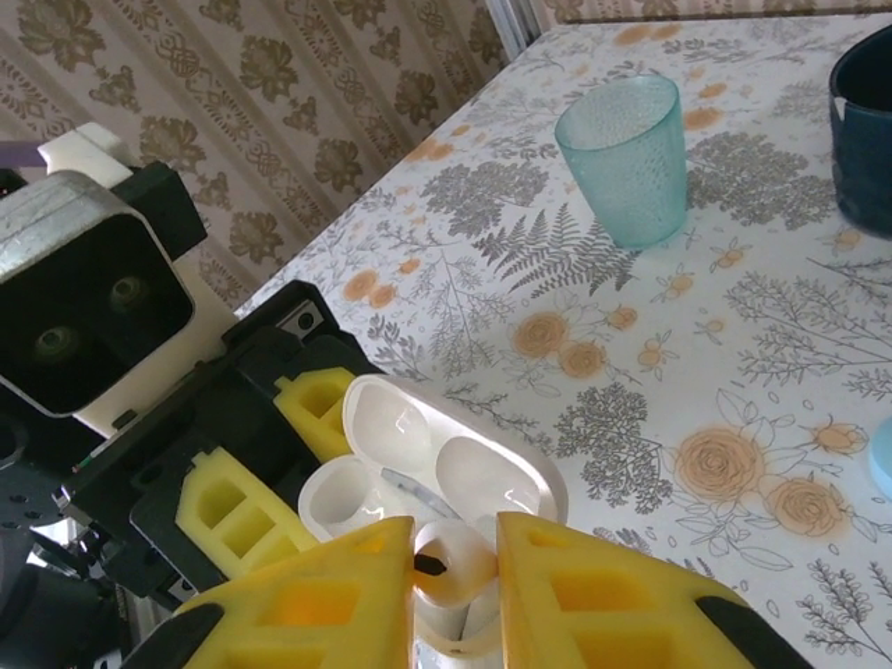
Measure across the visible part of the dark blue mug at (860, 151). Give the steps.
Real span ≈ 10.0 cm
Edges: (860, 42), (860, 227)
Apparent span = 227 − 42 = 185 px
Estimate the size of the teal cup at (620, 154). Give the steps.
Real span ≈ 11.1 cm
Edges: (613, 81), (631, 248)
Apparent span = √((631 − 613)² + (248 − 81)²) = 168 px
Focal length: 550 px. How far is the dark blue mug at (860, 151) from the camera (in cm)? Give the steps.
Distance = focal length × real span / apparent span = 550 × 10.0 / 185 = 29.7 cm
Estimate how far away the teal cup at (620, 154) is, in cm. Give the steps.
Distance = focal length × real span / apparent span = 550 × 11.1 / 168 = 36.3 cm
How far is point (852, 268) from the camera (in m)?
0.31
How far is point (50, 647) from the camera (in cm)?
36.6
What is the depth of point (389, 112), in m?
0.72
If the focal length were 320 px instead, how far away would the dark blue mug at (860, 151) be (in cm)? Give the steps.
Distance = focal length × real span / apparent span = 320 × 10.0 / 185 = 17.3 cm
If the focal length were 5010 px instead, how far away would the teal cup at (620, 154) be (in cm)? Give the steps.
Distance = focal length × real span / apparent span = 5010 × 11.1 / 168 = 331.0 cm
